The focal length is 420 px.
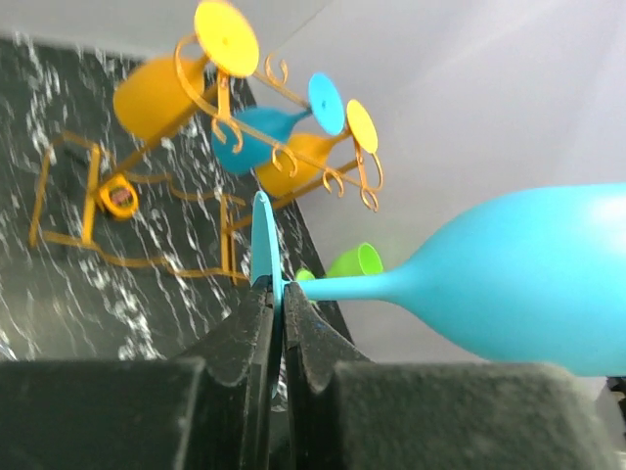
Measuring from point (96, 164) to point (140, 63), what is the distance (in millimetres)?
303

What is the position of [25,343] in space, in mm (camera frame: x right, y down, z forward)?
(-339, 128, 472)

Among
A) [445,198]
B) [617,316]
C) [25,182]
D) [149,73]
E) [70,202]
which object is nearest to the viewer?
[617,316]

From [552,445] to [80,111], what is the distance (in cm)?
74.5

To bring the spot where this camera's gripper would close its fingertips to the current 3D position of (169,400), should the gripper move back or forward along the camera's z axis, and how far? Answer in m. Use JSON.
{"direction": "back", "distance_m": 0.117}

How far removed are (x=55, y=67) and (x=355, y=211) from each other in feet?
2.020

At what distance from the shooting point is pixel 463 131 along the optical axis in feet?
2.589

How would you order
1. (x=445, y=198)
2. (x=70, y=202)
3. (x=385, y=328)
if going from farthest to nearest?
(x=385, y=328) > (x=445, y=198) > (x=70, y=202)

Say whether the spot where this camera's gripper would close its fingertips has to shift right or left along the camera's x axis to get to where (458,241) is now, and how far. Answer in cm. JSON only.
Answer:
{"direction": "right", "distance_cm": 6.8}

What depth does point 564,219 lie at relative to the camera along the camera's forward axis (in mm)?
159

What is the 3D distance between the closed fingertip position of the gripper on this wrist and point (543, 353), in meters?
0.095

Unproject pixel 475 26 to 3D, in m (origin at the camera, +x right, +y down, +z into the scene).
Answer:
(0.280, -0.359, 0.748)

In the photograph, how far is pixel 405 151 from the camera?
2.793ft

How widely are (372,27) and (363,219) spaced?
15.16 inches

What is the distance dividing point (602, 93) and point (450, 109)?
0.741ft

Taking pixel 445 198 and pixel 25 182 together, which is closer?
pixel 25 182

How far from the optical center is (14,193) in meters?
0.518

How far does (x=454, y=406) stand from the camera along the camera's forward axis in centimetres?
3.3

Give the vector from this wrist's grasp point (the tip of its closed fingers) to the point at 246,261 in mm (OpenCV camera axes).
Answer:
(-115, 33, 660)

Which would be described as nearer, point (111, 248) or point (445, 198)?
point (111, 248)

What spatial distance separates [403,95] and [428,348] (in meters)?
0.517

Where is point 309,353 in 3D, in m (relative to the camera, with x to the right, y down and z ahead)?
(-0.001, 0.023, 0.082)

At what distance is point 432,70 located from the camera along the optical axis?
79.8cm

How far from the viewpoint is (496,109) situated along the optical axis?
2.474 ft

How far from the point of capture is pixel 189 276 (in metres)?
0.691

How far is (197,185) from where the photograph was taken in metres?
0.776

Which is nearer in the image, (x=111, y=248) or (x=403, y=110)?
(x=111, y=248)
